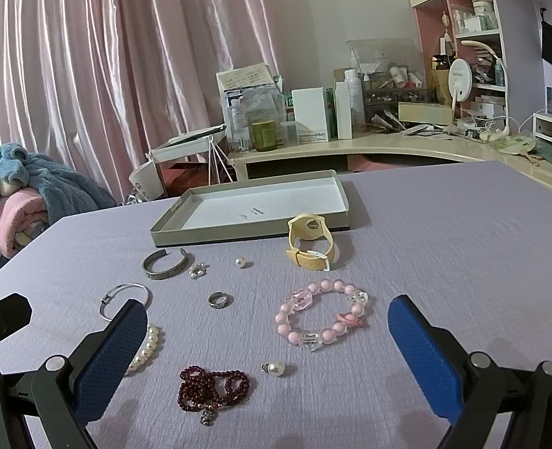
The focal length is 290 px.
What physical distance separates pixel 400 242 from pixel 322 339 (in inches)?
7.00

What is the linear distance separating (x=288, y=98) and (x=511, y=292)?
93.2 cm

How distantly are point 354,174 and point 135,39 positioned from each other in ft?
3.718

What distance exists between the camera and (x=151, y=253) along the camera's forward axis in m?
0.395

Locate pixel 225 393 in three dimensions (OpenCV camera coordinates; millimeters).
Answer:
(-38, 129, 192)

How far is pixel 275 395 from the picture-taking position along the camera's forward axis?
0.623 feet

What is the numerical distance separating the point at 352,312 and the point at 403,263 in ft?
0.334

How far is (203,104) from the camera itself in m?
1.141

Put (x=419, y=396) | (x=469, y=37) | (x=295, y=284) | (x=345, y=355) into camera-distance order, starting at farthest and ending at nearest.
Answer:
(x=469, y=37)
(x=295, y=284)
(x=345, y=355)
(x=419, y=396)

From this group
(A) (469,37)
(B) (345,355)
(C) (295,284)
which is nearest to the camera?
(B) (345,355)

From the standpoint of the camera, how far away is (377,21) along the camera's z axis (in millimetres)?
1025

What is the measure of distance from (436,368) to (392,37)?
142.1 centimetres

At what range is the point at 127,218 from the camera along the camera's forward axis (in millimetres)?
567

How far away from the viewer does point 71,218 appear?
2.122 feet

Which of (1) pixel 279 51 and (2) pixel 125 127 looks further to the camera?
(2) pixel 125 127

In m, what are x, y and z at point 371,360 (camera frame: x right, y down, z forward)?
(0.075, 0.107, 0.203)

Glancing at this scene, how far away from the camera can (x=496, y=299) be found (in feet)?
0.719

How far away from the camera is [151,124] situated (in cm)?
114.9

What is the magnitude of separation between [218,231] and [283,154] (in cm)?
53.5

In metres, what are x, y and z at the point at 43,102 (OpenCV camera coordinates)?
(-1.227, -0.636, 1.066)

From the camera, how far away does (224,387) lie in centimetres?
19.8

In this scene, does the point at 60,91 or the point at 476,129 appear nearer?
the point at 476,129
